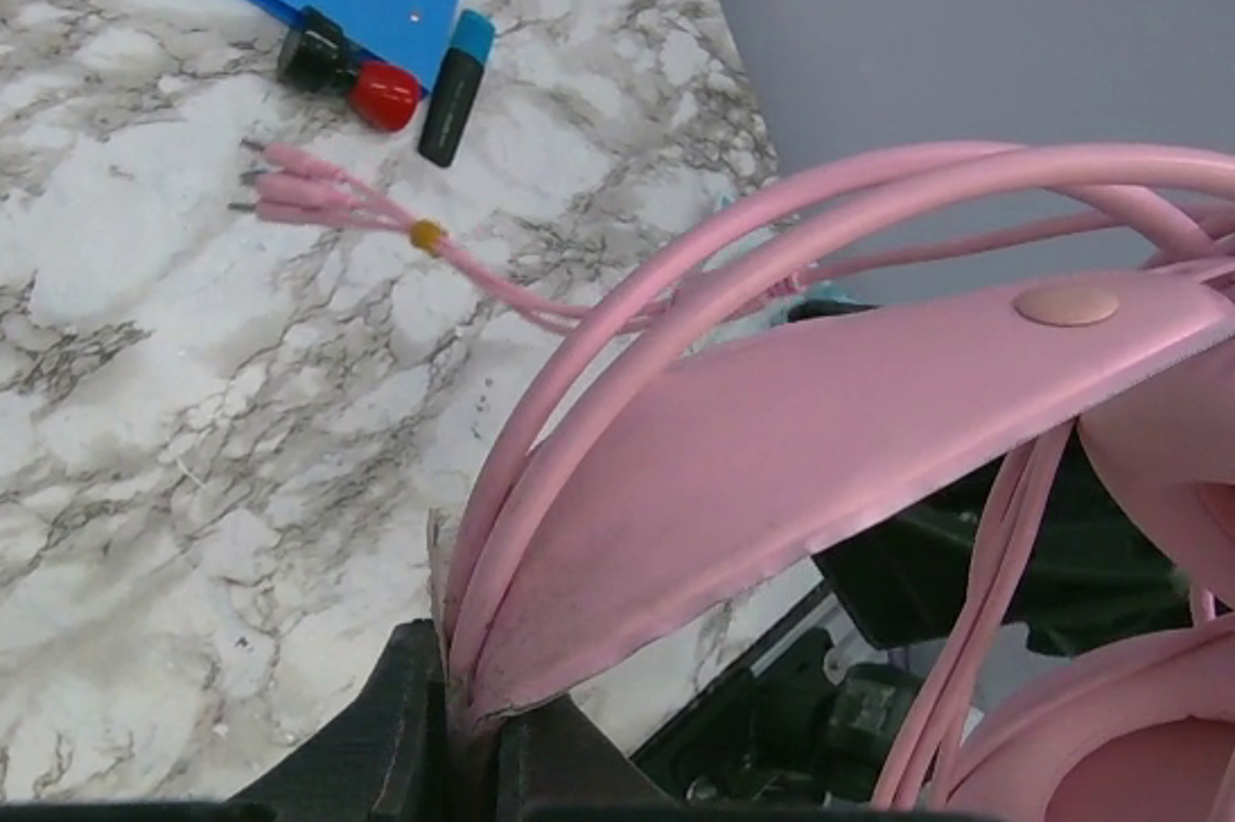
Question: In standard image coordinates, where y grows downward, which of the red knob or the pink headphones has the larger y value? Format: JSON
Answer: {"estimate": "the pink headphones"}

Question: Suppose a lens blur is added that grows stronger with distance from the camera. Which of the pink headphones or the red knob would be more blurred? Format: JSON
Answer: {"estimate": "the red knob"}

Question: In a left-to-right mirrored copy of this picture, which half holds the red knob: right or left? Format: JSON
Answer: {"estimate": "right"}

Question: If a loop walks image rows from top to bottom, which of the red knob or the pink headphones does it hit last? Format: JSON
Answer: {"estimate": "the pink headphones"}

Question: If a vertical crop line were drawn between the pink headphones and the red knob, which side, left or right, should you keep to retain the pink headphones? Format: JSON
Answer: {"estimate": "right"}

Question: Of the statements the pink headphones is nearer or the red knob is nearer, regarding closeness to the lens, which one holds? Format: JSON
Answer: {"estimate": "the pink headphones is nearer"}

